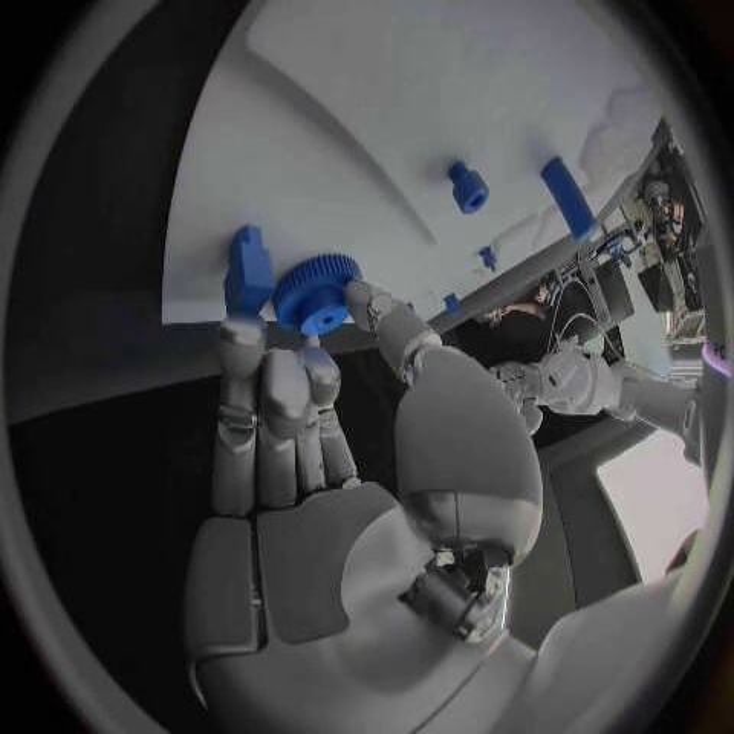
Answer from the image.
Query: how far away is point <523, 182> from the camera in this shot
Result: Roughly 88mm.
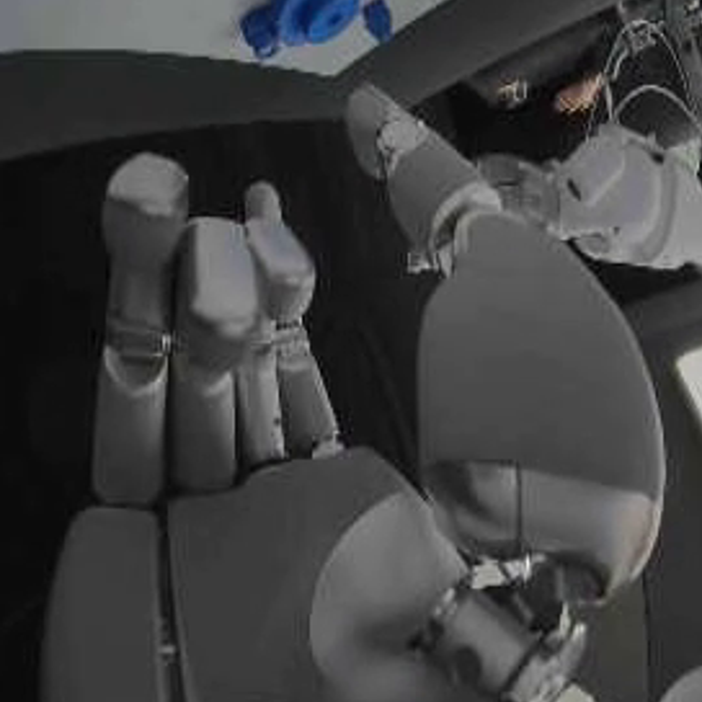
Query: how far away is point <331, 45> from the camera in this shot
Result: Roughly 231mm.
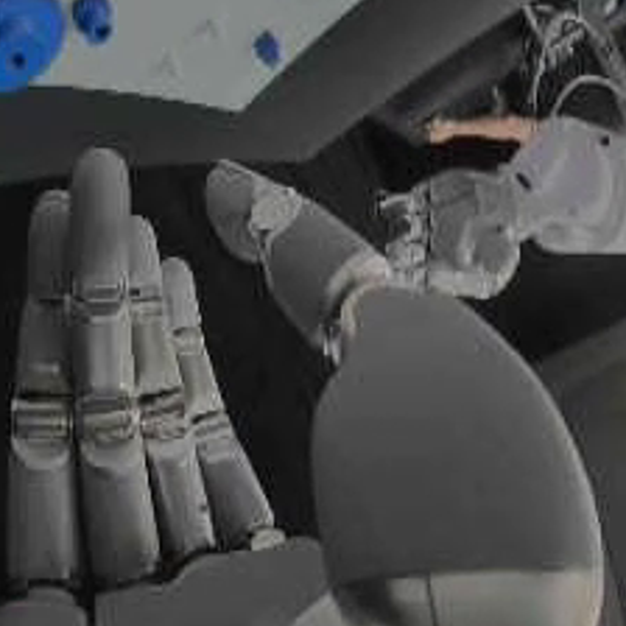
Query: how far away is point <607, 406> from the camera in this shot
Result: Roughly 1892mm.
